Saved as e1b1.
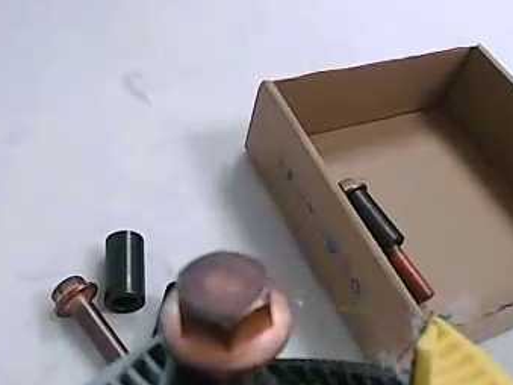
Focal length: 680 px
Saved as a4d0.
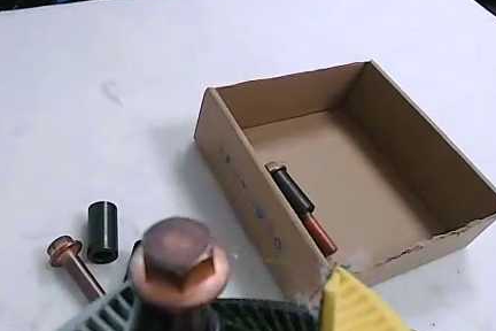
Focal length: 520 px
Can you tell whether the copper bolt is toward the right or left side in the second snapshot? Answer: Left.
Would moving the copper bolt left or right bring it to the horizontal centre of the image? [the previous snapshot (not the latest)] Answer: Right.
